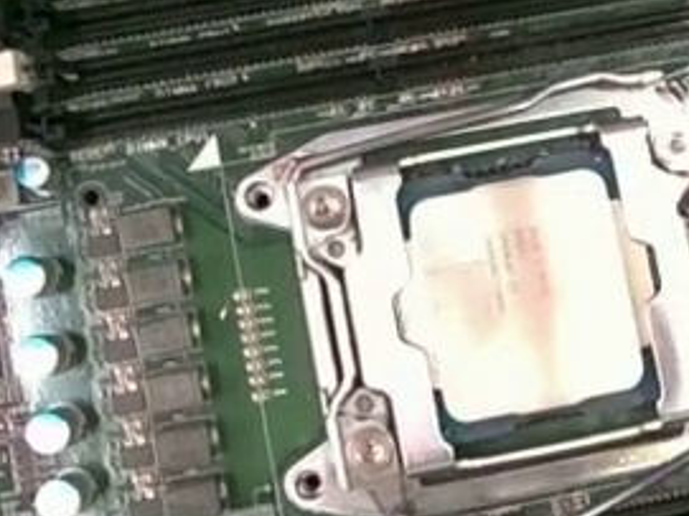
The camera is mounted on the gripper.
- distance camera to the cover near (352,313): 0.194 m
- range to the cpu near (519,301): 0.189 m
- dist the cover near (352,313) to pixel (69,41): 0.076 m
- the capacitors near (29,278) camera distance: 0.192 m
- distance from camera to pixel (344,275): 0.194 m
- pixel (598,69) z distance from camera: 0.197 m
- depth of pixel (105,232): 0.200 m
- camera-to-pixel (303,481) distance: 0.199 m
